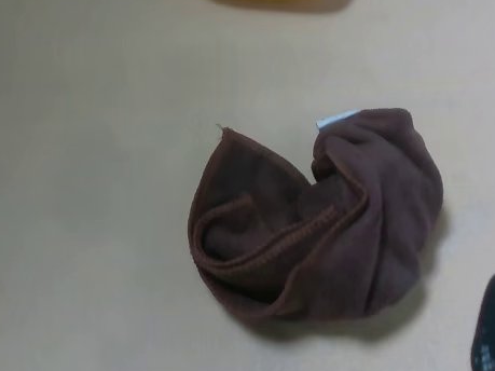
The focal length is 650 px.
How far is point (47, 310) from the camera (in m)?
0.36
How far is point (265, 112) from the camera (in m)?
0.43
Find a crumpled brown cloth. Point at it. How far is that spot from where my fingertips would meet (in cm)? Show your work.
Where the fingertips would meet: pixel (205, 323), depth ~ 12.4 cm
Crumpled brown cloth: pixel (320, 219), depth ~ 32.5 cm
Forward = object depth - fingertip depth = 32.5 - 12.4 = 20.1 cm
Right of the fingertips ~ 6.3 cm
Down from the fingertips ~ -0.2 cm
Total distance = sqrt(forward**2 + right**2 + down**2) = sqrt(20.1**2 + 6.3**2 + (-0.2)**2) = 21.1 cm
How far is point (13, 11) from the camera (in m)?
0.48
